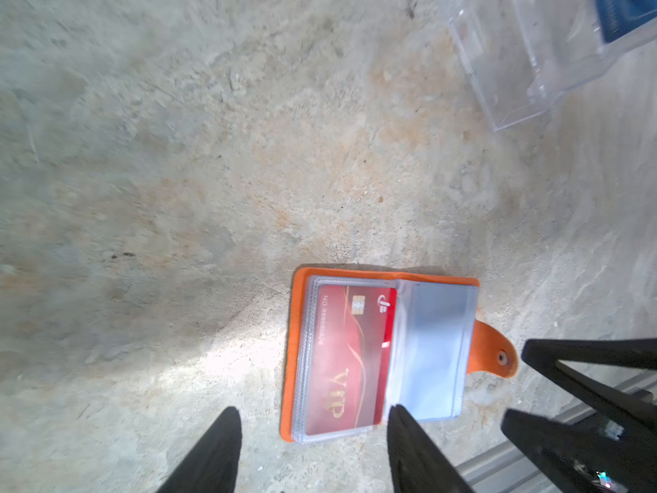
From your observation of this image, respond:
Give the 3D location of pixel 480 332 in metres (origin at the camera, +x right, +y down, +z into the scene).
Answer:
(0.116, 0.063, 0.214)

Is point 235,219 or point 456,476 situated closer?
point 456,476

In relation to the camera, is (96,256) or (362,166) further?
(362,166)

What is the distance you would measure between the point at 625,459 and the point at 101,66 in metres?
0.25

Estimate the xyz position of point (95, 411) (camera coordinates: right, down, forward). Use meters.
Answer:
(-0.110, 0.073, 0.119)

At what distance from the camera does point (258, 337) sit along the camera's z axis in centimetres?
15.3

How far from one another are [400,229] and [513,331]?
16.5 centimetres

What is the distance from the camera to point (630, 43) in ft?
0.63

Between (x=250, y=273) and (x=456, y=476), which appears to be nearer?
(x=456, y=476)

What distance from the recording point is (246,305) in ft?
0.49

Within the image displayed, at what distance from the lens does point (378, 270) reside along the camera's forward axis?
0.19 m

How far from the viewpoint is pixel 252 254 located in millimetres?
148

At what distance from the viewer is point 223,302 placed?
14.3cm

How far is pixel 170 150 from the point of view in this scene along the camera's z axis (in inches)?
5.04

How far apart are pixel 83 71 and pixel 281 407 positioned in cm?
18.3

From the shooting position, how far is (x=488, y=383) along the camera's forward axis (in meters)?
0.25

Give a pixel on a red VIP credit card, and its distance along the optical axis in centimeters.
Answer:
(351, 354), 16.6 centimeters

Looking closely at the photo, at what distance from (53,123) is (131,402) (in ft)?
0.40

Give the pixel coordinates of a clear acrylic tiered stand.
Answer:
(531, 72)
